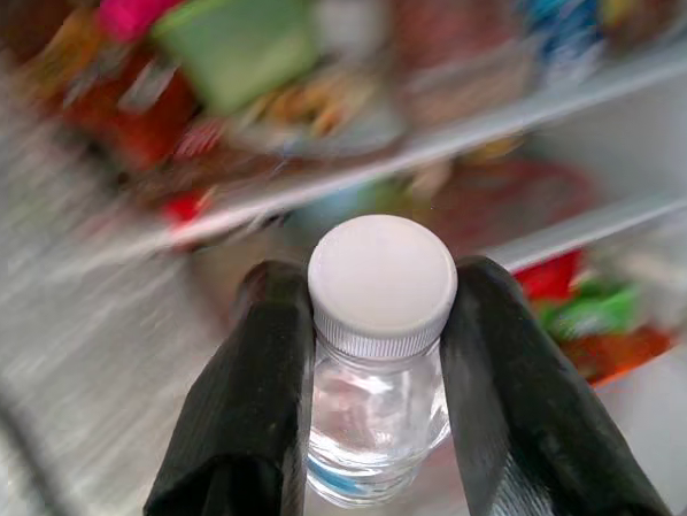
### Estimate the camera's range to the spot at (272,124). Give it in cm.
35.8

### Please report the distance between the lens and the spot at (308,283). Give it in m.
0.088

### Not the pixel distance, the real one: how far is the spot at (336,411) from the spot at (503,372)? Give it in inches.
2.1

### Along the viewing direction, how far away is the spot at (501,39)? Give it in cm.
34.3

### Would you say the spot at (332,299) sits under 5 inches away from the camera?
yes

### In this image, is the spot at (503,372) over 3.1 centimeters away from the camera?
yes

